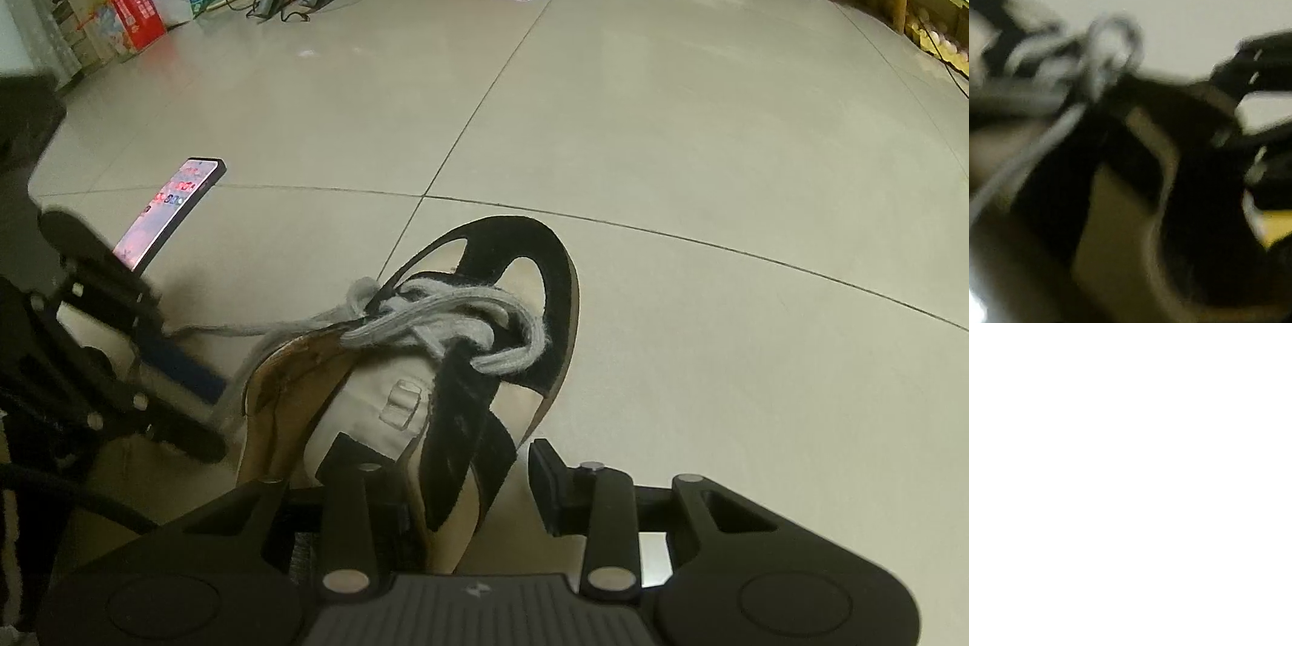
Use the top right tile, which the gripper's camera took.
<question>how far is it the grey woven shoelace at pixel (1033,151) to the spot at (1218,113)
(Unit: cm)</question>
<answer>It comes to 8.0 cm.</answer>
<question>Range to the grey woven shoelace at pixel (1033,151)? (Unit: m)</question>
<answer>Close to 0.167 m.</answer>
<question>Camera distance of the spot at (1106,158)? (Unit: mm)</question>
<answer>It's about 165 mm away.</answer>
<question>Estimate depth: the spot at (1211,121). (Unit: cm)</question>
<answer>The spot at (1211,121) sits about 19.3 cm away.</answer>
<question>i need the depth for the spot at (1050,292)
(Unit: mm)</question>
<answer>205 mm, roughly.</answer>
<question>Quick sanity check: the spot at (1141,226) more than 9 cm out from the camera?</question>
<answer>Yes.</answer>
